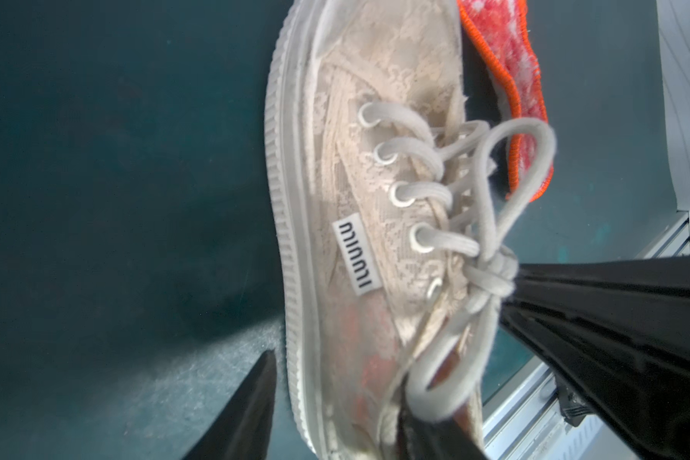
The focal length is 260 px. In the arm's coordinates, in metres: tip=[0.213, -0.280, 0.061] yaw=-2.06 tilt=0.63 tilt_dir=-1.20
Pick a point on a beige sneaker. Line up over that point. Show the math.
Beige sneaker: pixel (370, 141)
Spot straight below the gripper: (336, 371)
Error right in the picture ≈ 0.015 m
Error up in the picture ≈ 0.082 m
Picture right, in the arm's axes = (cos(yaw), sin(yaw)) = (cos(-2.06), sin(-2.06)) = (-0.470, -0.883)
Picture up, in the arm's axes = (-sin(yaw), cos(yaw)) = (0.883, -0.470)
Move = error right * picture right + error up * picture up = 0.015 * (-0.470, -0.883) + 0.082 * (0.883, -0.470) = (0.065, -0.052) m
New position = tip + move = (0.213, -0.280) + (0.065, -0.052) = (0.278, -0.332) m
Length of the move = sqrt(0.065^2 + (-0.052)^2) = 0.083 m
Lined up before the move (within 0.02 m)? 0.083 >= 0.02, so no
